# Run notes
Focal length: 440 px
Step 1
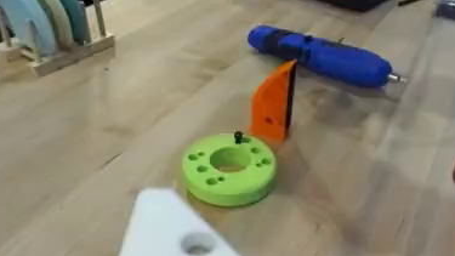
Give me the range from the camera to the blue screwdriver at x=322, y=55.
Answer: 56.8cm
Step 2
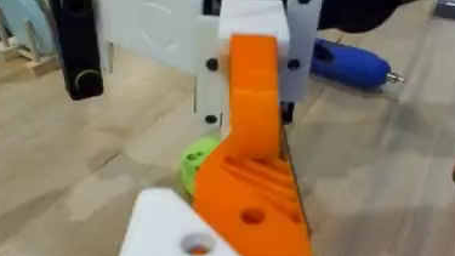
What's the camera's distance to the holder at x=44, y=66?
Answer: 58.2cm
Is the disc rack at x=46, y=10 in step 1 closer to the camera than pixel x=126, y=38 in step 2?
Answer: no
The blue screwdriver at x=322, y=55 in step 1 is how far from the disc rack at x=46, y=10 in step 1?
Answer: 34.6cm
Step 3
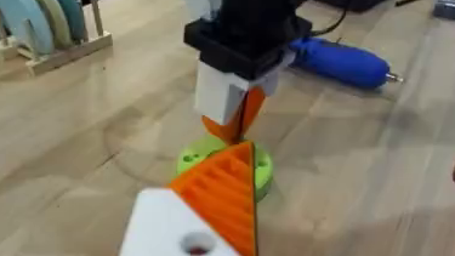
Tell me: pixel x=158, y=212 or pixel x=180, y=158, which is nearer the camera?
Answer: pixel x=158, y=212
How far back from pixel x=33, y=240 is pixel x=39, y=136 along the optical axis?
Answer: 11.3cm
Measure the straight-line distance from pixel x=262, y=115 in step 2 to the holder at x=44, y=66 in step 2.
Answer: 48.4cm
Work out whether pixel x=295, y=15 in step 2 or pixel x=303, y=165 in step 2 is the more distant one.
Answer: pixel x=303, y=165 in step 2
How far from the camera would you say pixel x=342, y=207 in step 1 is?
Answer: 39.2cm
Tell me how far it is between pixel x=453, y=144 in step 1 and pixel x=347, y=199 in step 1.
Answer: 16.0cm
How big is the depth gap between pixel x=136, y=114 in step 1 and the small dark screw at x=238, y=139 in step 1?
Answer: 8.0cm
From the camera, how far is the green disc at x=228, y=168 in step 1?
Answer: 43.0cm
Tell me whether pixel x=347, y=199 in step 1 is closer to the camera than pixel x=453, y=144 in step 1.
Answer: yes
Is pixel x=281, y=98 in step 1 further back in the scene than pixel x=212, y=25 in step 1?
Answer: no
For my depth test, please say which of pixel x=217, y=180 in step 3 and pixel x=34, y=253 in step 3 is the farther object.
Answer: pixel x=34, y=253 in step 3
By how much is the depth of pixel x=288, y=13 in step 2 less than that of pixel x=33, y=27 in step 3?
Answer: 31.7cm
